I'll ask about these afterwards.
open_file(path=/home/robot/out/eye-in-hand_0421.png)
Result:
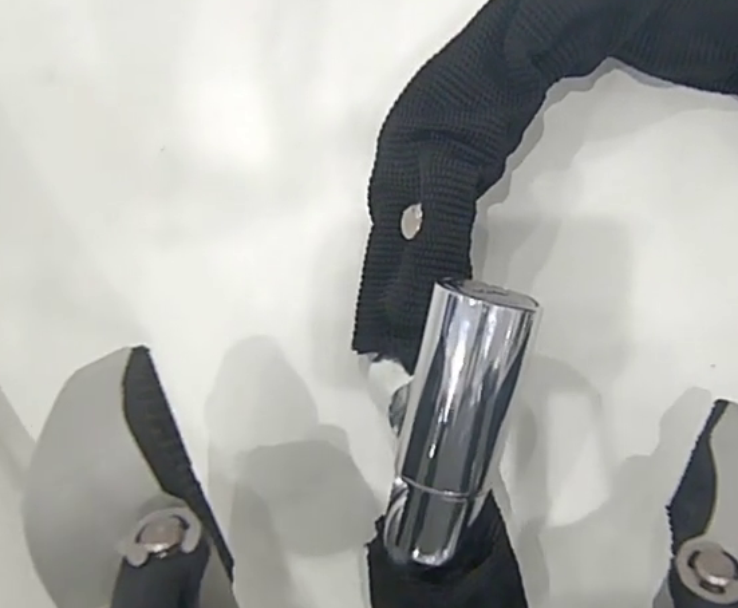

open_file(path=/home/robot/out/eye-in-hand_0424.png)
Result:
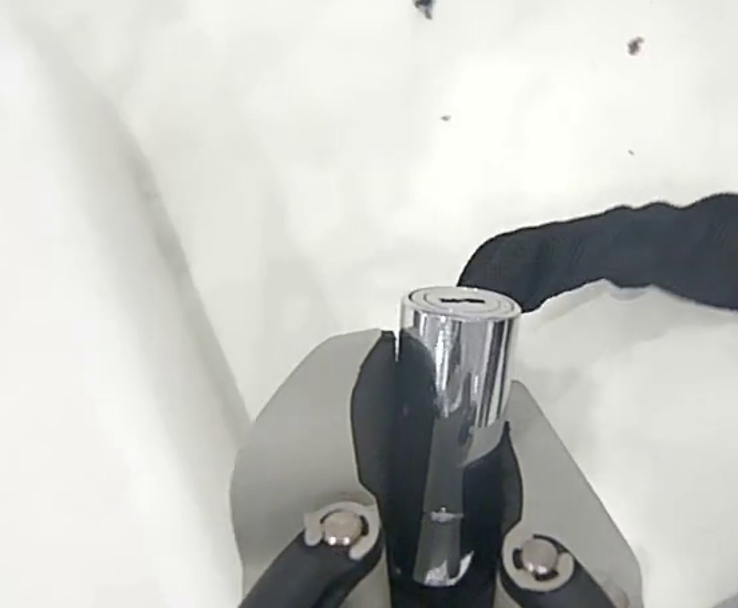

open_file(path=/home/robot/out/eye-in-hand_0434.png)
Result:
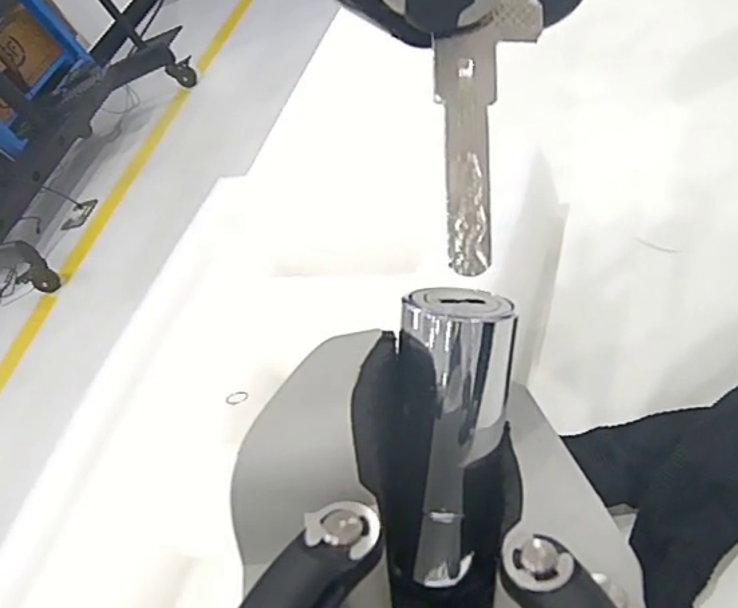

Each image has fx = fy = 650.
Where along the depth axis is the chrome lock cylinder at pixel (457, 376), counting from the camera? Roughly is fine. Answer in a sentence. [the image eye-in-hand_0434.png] The camera depth at the chrome lock cylinder at pixel (457, 376) is 97 mm.
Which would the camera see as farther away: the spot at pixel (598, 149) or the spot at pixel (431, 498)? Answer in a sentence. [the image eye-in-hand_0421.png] Between the spot at pixel (598, 149) and the spot at pixel (431, 498), the more distant from the lens is the spot at pixel (598, 149).
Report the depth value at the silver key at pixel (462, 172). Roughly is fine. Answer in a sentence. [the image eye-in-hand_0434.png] The silver key at pixel (462, 172) appears at a camera distance of 109 mm.
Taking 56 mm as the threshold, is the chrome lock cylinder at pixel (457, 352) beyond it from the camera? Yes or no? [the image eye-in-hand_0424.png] yes
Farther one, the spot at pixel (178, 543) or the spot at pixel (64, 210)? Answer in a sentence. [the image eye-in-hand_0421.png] Comparing the spot at pixel (178, 543) with the spot at pixel (64, 210), the object at greater depth is the spot at pixel (64, 210).
